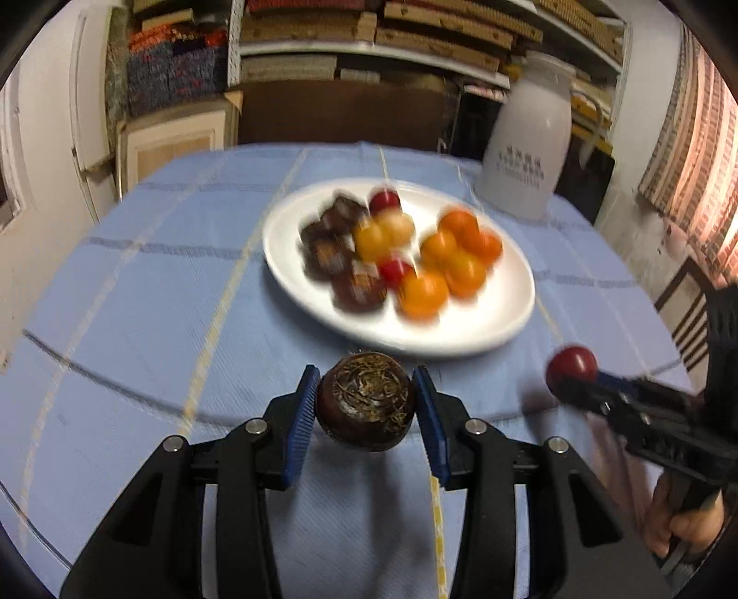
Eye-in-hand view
Which side border of the image, right or left, has less space between it and the blue checked cloth @ (152, 295)? -> left
Suppose the photo is turned upside down. Does the tall white jug end up nearer the bottom than the plum? -> yes
With the camera looking straight north, which compass direction, east or west, leads from the plum toward the dark brown chestnut? -> west
If a sonar at the camera pinged, whose echo would come back first, the plum or the tall white jug? -> the plum
If the tall white jug and the dark brown chestnut swapped places, on which side of the tall white jug would the dark brown chestnut then be in the image, left or right? -> right
Which way should I slide the picture under the crop box to centre the plum, left or right? -> left
